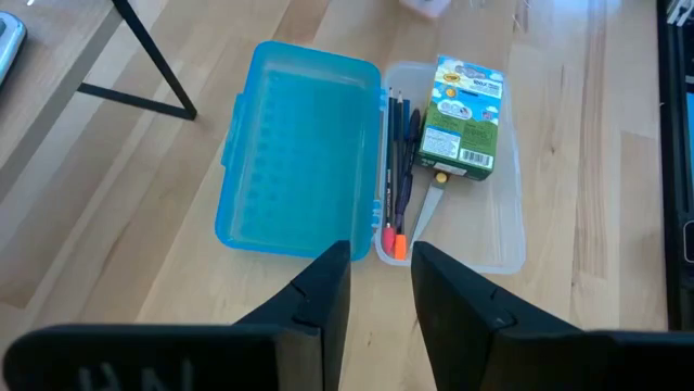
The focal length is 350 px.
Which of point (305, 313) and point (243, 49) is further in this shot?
point (243, 49)

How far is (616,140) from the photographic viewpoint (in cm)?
39.8

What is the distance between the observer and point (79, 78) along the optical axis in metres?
0.23

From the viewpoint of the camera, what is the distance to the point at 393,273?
33.0cm

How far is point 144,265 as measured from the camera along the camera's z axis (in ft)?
1.05

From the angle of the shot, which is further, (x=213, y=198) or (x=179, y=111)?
(x=179, y=111)

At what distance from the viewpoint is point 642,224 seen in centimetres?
36.4

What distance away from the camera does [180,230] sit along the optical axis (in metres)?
0.33

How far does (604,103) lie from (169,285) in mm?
515

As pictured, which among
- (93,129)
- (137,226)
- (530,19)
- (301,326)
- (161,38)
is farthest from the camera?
(530,19)

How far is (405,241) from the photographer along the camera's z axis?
33.3 centimetres

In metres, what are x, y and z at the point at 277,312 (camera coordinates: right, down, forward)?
(-0.013, 0.021, 0.064)

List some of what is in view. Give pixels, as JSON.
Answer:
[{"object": "clear plastic pencil-case tray", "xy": [511, 234]}]

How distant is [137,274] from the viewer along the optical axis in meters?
0.32

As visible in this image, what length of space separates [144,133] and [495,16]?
448 millimetres

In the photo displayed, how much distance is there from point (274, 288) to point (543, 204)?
0.28 m

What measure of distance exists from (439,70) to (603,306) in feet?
0.92

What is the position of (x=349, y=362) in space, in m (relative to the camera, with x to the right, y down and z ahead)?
(0.000, 0.141, 0.302)
